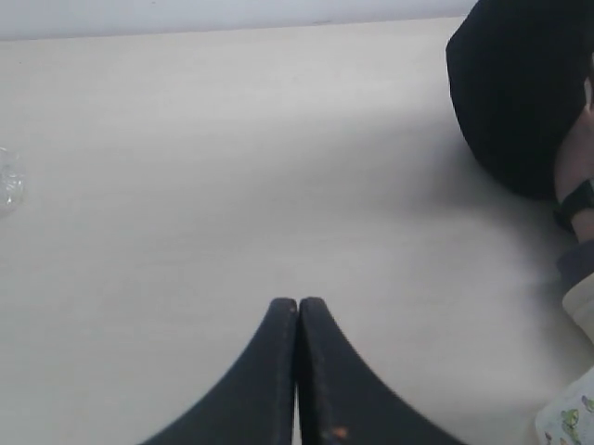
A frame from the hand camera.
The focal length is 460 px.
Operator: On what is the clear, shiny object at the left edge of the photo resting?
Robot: The clear, shiny object is resting on a plain, pale surface.
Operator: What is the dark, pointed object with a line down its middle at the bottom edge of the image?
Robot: It appears to be the gripper of the device that holds the camera.
Operator: What distance is the spot at [515, 93] from the camera at in m?
Robot: About 0.385 m.
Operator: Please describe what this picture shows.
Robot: The picture shows a mostly empty, pale surface with a clear object at the left edge, a large black object at the upper right, a white patterned object at the lower right, and a dark gripper at the bottom.
Operator: Is the point at [538, 49] more in the foreground than the point at [375, 65]? Write 1 for yes and 0 for no.
Robot: 1
